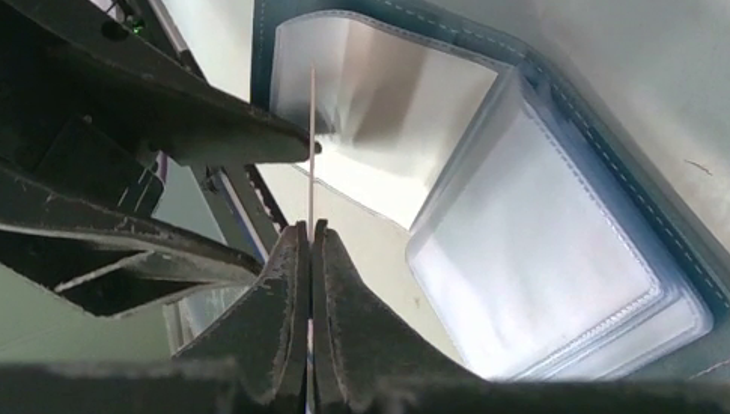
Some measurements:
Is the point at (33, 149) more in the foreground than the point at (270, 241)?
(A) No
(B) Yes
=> (B)
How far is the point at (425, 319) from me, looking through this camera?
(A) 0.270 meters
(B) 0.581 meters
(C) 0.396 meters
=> (A)
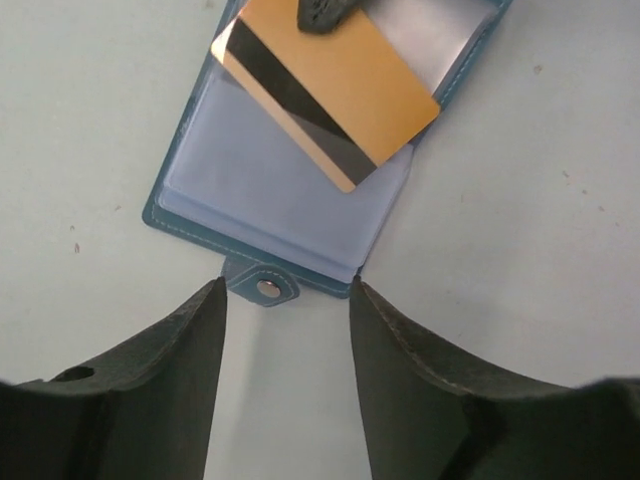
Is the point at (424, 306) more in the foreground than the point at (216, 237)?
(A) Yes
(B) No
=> (B)
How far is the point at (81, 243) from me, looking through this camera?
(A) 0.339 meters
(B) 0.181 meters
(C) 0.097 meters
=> (B)
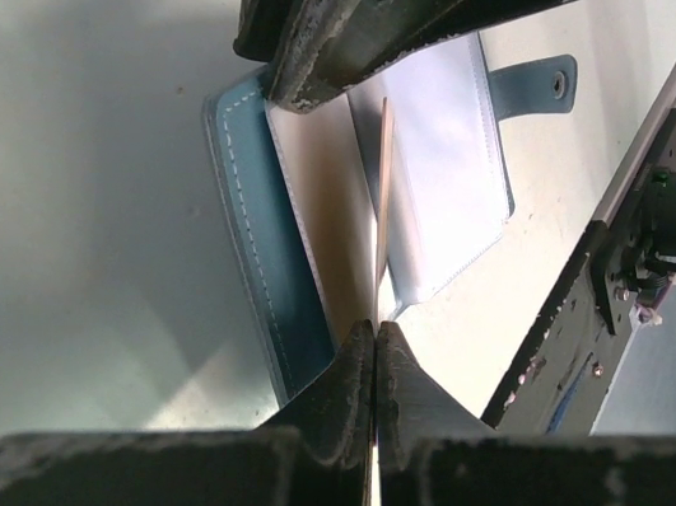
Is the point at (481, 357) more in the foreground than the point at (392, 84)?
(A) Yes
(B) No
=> (B)
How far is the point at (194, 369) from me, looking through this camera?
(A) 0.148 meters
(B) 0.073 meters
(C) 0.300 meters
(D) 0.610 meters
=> (A)
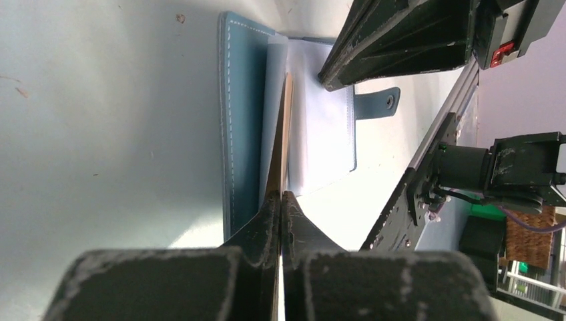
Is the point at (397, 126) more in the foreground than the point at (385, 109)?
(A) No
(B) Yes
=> (A)
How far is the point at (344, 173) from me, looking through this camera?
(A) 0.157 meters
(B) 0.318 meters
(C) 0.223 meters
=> (C)
